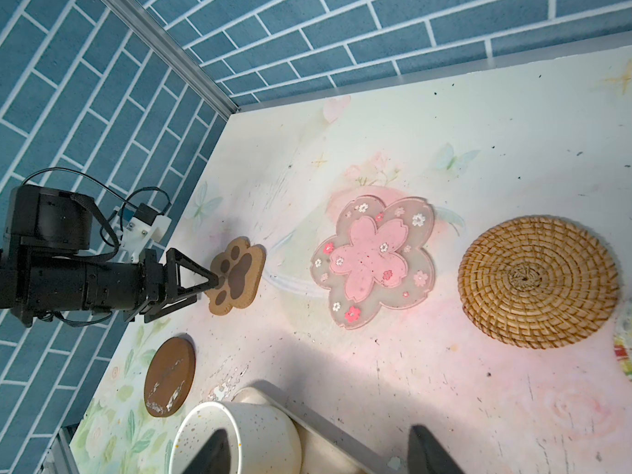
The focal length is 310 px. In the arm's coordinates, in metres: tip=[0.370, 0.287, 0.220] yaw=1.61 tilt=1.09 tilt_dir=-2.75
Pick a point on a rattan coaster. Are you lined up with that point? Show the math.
Rattan coaster: at (536, 280)
Spot straight below the gripper: (457, 448)
Offset right in the picture ≈ 0.087 m
Offset up in the picture ≈ 0.114 m
Picture right, in the arm's axes = (cos(yaw), sin(yaw)) = (cos(1.61), sin(1.61)) = (-0.039, 0.999)
Picture up, in the arm's axes = (-sin(yaw), cos(yaw)) = (-0.999, -0.039)
Move = offset right * picture right + offset up * picture up = 0.087 * (-0.039, 0.999) + 0.114 * (-0.999, -0.039) = (-0.117, 0.082) m
Target = tip + move = (0.370, 0.287) + (-0.117, 0.082) = (0.253, 0.369) m
Distance to move = sqrt((-0.117)^2 + 0.082^2) = 0.143 m
Lined up (within 0.02 m)? 0.143 >= 0.02, so no
